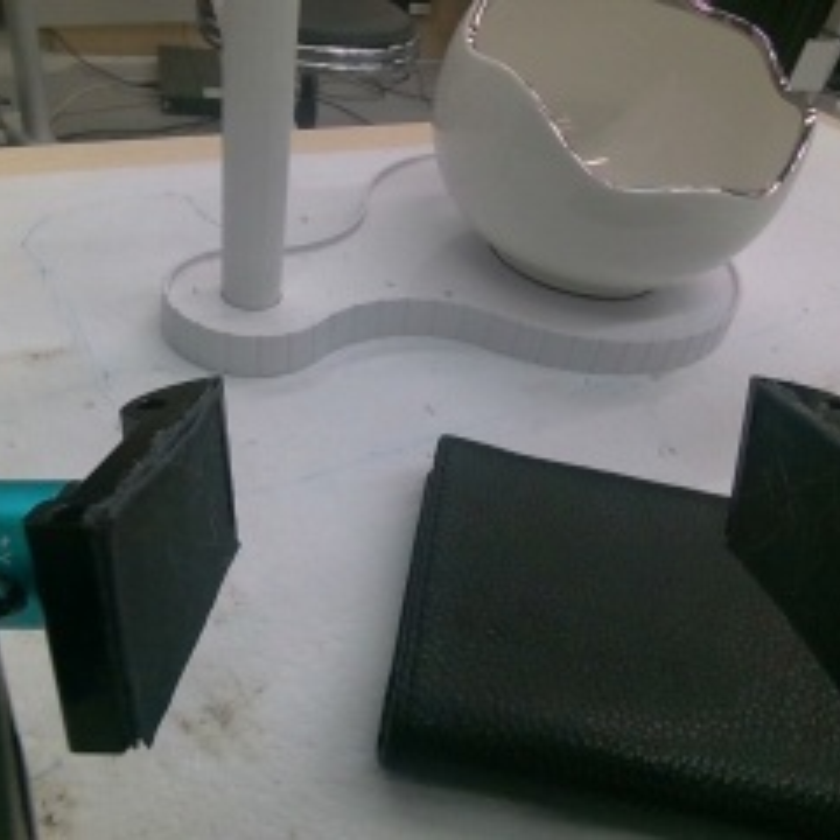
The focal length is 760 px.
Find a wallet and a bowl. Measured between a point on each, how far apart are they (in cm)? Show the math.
Wallet: pixel (610, 680), depth ≈ 16.4 cm
Bowl: pixel (624, 127), depth ≈ 33.6 cm
Difference in the image plane ≈ 19.3 cm
Depth difference = 33.6 − 16.4 = 17.2 cm
Straight-line distance = √(difference in the image plane² + depth difference²) = √(19.3² + 17.2²) = 25.9 cm
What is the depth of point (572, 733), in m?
0.153
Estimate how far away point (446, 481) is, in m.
0.203
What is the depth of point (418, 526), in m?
0.195
